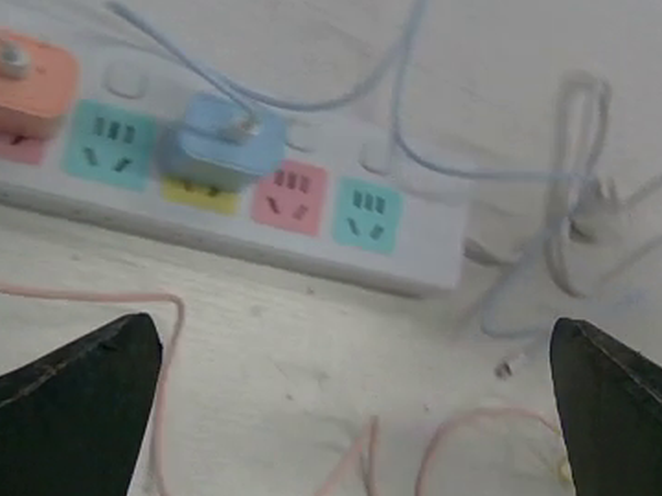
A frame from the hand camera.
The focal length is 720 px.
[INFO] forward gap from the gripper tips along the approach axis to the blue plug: 12.9 cm
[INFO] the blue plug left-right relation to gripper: Left
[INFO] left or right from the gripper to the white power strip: Left
